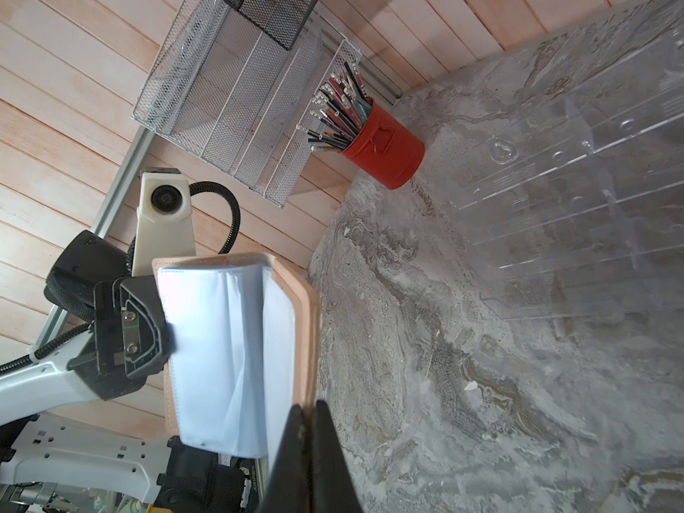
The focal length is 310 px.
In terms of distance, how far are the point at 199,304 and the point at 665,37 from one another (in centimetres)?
41.7

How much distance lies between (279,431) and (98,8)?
752 millimetres

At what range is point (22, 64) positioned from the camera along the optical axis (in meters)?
0.482

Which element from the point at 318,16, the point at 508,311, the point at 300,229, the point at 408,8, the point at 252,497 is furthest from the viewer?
the point at 300,229

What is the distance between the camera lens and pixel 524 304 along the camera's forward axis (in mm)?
284

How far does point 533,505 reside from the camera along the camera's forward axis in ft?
0.733

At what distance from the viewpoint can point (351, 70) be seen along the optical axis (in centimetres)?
46.1

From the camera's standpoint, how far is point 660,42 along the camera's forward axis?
11.26 inches

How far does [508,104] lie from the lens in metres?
0.402

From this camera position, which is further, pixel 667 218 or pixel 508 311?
pixel 508 311

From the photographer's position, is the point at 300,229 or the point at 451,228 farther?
the point at 300,229

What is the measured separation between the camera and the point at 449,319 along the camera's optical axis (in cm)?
33.9

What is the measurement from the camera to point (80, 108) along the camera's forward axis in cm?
52.9

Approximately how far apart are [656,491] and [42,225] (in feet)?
2.854

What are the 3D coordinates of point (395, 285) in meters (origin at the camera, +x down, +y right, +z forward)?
(0.037, 0.070, 0.434)

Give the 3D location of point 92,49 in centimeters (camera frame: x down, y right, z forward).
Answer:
(-36.5, -47.2, 51.4)

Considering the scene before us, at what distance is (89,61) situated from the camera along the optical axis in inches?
20.36

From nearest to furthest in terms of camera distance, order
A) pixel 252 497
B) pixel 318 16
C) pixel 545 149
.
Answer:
pixel 545 149 → pixel 252 497 → pixel 318 16

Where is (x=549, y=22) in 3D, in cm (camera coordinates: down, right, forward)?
(-28.4, 26.7, 42.0)

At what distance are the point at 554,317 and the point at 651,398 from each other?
0.224ft

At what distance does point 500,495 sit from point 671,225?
20.9 cm

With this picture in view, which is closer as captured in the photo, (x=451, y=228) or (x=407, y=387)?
(x=407, y=387)

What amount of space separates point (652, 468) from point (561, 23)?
45.8 centimetres
